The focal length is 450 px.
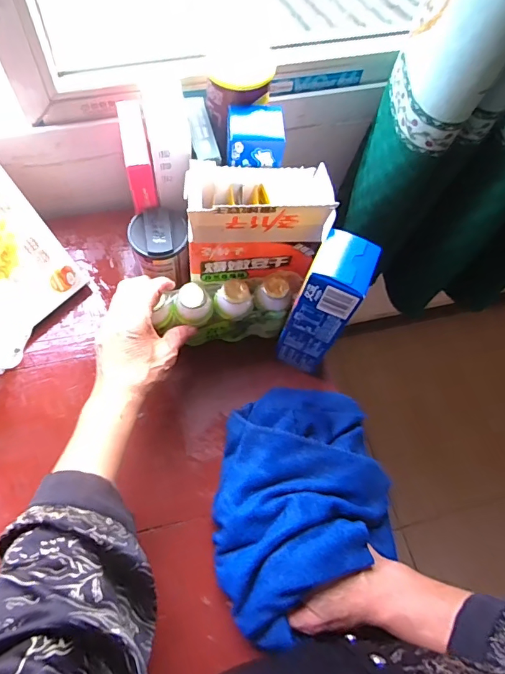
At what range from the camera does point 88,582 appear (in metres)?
0.33

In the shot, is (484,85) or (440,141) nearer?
(484,85)

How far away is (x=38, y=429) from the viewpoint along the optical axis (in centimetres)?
48.2

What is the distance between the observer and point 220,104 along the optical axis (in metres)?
0.44

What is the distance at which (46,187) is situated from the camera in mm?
553

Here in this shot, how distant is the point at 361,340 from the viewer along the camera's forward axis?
1.49 m

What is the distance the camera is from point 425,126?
434 millimetres

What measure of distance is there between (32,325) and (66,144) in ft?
0.73

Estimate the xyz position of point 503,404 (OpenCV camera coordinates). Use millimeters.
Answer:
(867, 228, 1618)

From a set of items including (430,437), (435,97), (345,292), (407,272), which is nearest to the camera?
(345,292)

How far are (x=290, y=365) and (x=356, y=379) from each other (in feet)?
3.52

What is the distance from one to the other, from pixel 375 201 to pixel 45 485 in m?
0.47

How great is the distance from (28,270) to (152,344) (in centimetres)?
18.5

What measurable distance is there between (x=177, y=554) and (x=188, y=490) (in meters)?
0.06

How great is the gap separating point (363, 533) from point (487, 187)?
39.7 centimetres

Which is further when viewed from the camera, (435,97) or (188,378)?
(188,378)

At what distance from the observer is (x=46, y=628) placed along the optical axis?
0.922 ft

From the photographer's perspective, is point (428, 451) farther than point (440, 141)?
Yes

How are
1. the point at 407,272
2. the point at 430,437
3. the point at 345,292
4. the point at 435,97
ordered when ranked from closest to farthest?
1. the point at 345,292
2. the point at 435,97
3. the point at 407,272
4. the point at 430,437

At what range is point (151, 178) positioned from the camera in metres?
0.45

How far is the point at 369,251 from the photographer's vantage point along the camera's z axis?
1.241ft

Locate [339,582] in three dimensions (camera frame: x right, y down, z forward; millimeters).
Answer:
(78, 222, 425)

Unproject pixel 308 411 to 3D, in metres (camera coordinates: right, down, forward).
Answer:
(0.061, 0.080, 0.502)
